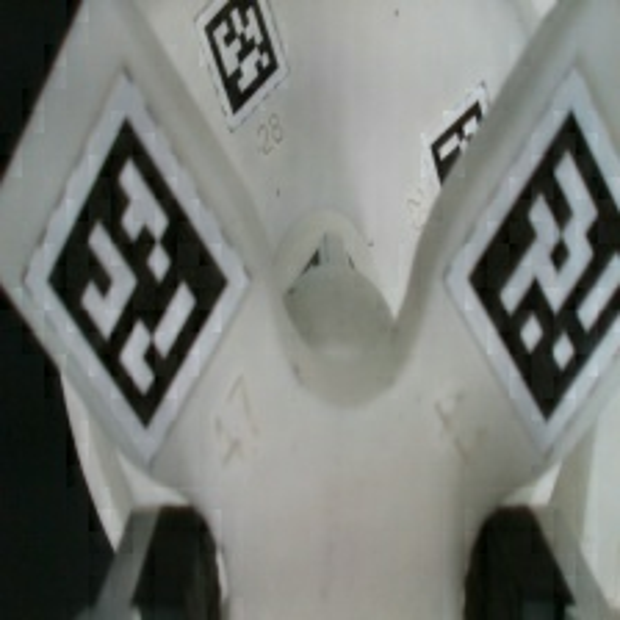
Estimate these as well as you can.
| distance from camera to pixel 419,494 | 6.2 centimetres |
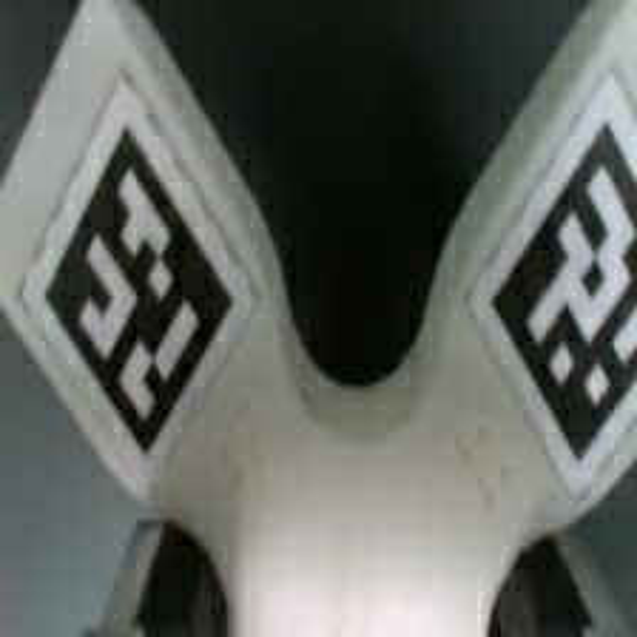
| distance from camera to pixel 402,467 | 7.0 centimetres |
